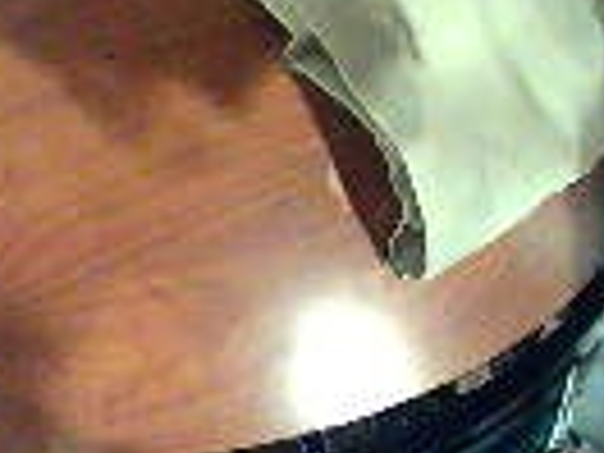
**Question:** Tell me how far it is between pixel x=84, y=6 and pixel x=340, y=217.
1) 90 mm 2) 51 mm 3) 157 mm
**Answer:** 3)

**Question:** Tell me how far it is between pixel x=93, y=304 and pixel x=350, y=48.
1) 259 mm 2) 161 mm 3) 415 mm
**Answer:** 2)

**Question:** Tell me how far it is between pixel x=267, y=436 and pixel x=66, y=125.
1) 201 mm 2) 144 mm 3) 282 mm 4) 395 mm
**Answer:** 1)

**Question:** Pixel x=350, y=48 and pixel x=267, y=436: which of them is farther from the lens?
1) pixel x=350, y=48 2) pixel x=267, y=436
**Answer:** 2)

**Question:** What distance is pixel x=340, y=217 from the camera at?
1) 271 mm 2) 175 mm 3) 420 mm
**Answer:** 2)

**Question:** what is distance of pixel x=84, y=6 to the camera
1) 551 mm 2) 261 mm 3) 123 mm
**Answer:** 3)

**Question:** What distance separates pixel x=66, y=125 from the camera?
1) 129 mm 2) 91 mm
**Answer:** 1)

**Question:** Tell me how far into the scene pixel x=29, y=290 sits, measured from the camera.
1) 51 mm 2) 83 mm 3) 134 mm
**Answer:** 3)

